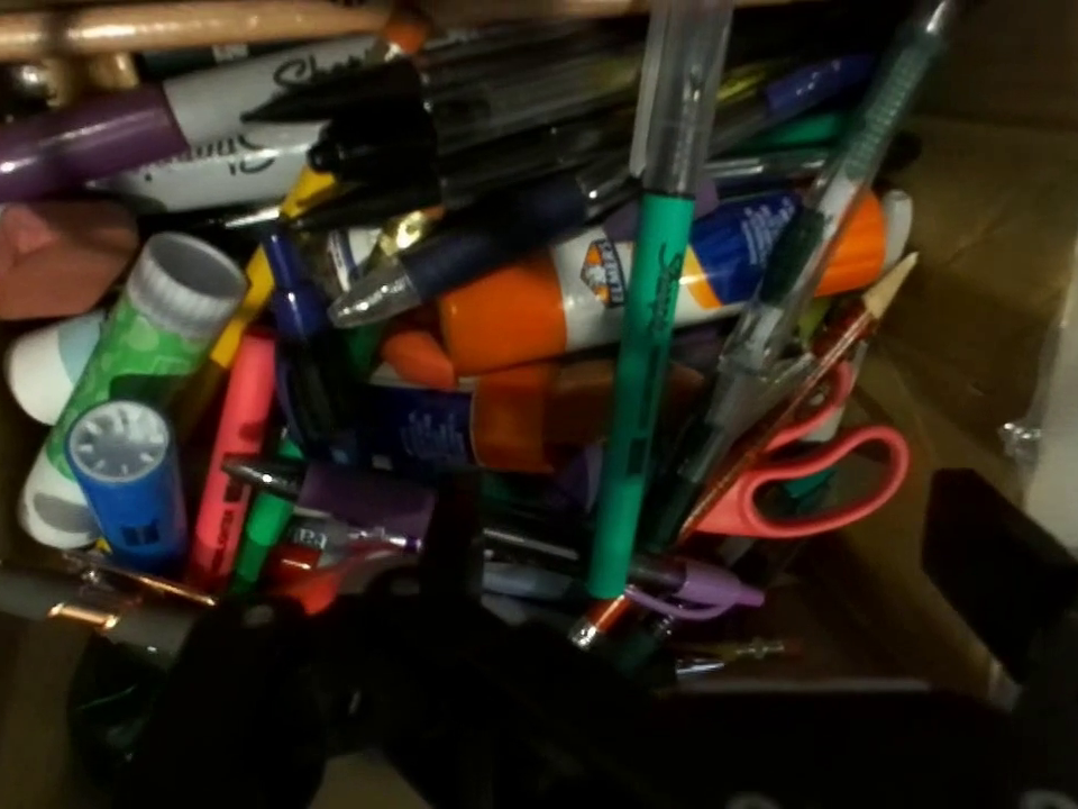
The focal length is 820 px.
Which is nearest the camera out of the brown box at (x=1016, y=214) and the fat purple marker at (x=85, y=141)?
The fat purple marker.
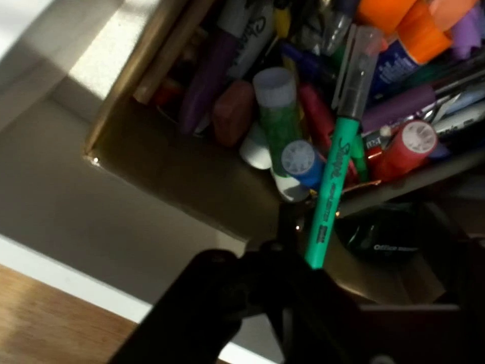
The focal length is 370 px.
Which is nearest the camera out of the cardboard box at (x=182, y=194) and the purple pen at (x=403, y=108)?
The cardboard box.
